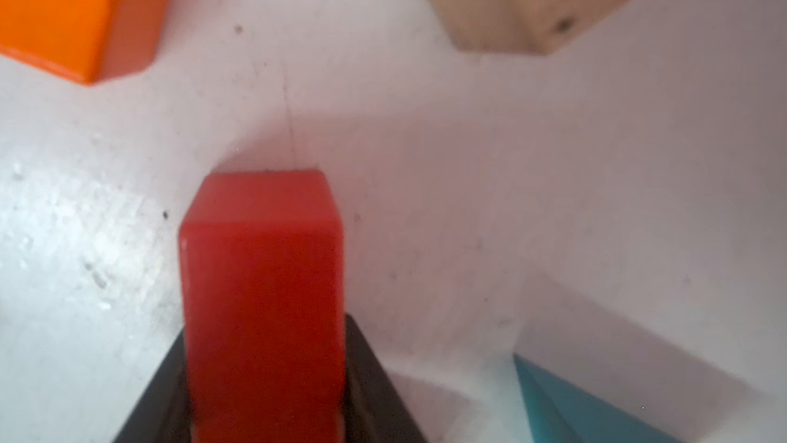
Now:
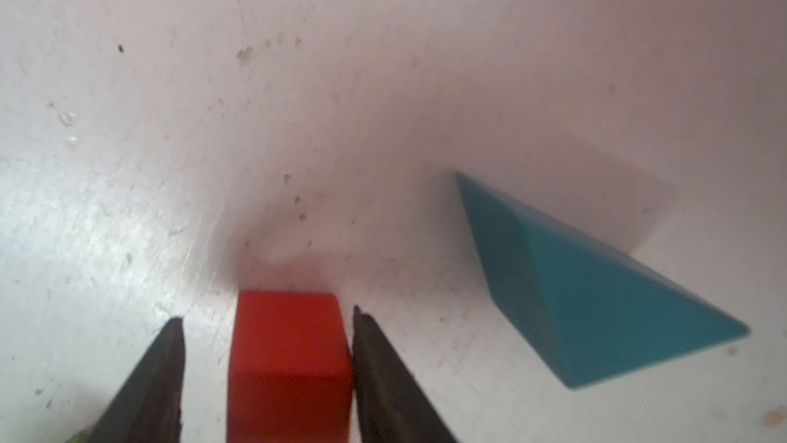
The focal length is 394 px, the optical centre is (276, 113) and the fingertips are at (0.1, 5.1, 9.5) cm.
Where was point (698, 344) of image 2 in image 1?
out of view
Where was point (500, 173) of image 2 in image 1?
[562, 360]
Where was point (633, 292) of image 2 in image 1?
out of view
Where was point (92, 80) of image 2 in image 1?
[132, 244]
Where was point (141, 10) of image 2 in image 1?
[189, 177]
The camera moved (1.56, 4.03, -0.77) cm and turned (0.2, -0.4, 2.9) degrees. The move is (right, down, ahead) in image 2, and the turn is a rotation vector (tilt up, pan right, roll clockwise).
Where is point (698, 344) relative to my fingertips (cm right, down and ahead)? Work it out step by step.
In image 1: out of view, so can't triangulate
Depth ≈ 8.3 cm
Right of the camera ≈ 8.9 cm
Down from the camera ≈ 4.5 cm
From the fingertips = (right, down, depth) - fingertips = (8.9, 4.5, 8.3) - (0.1, 5.1, 9.5) = (8.8, -0.6, -1.2) cm
Would closing now pinch that exact spot? no
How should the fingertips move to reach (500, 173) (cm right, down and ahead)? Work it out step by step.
In image 1: (562, 360)
Lens distortion: small
Corrected for the turn = (562, 360) rotated by (-0.2, 0.4, -2.9) degrees = (579, 348)
Disparity in y = 348 - 173 = 175 px
Pixels from centre = 348 - 113 = 235 px
Depth = (focal length * move down - pixels from centre * move ahead) / disparity = (394 * 4.03 - 235 * (-0.77)) / 175 = (1587.82 - (-180.95)) / 175 = 1768.77 / 175 = 10.1 cm
Right of the camera = (x - centre x) * depth / focal length = (500 - 276) * 10.1 / 394 = 5.7 cm
Down from the camera = (y - centre y) * depth / focal length = (173 - 113) * 10.1 / 394 = 1.5 cm
From the fingertips = (right, down, depth) - fingertips = (5.7, 1.5, 10.1) - (0.1, 5.1, 9.5) = (5.6, -3.6, 0.6) cm
Would closing now pinch that exact spot? no
